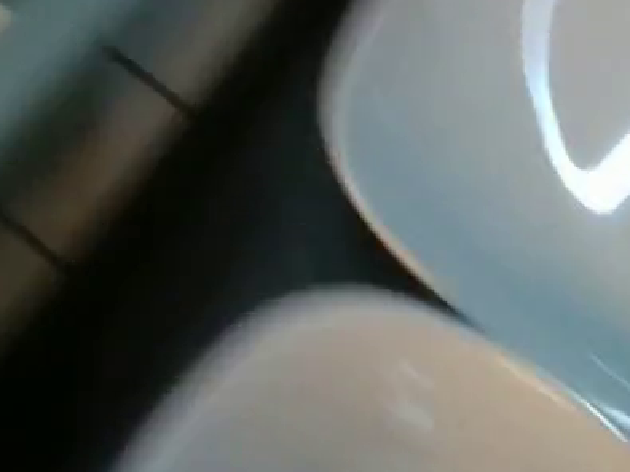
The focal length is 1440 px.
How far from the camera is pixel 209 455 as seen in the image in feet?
1.02

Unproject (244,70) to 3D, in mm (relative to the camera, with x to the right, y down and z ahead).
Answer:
(-16, -40, 363)

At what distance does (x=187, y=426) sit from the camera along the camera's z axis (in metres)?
0.32

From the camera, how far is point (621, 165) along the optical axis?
1.113 ft

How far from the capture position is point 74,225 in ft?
1.15

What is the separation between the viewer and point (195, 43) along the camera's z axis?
371 millimetres

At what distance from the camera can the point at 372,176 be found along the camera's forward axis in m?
0.34

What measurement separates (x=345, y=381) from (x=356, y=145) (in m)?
0.07

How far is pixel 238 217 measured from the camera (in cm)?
34.8

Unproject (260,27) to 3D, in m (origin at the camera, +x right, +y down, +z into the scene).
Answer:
(-0.013, -0.051, 0.370)

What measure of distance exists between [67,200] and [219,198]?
35 millimetres

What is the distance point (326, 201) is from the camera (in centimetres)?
34.7

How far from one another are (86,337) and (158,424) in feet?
0.10

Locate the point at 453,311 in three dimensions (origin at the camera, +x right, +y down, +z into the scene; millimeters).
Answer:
(31, 17, 331)

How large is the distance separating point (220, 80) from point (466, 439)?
4.46 inches

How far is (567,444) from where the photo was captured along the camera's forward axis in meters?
0.30
